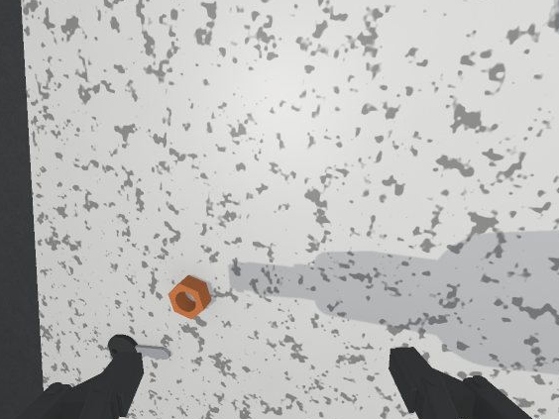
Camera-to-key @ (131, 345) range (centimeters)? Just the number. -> 25
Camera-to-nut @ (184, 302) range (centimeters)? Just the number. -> 22
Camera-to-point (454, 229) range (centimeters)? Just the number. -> 17
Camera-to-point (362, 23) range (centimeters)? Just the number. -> 15
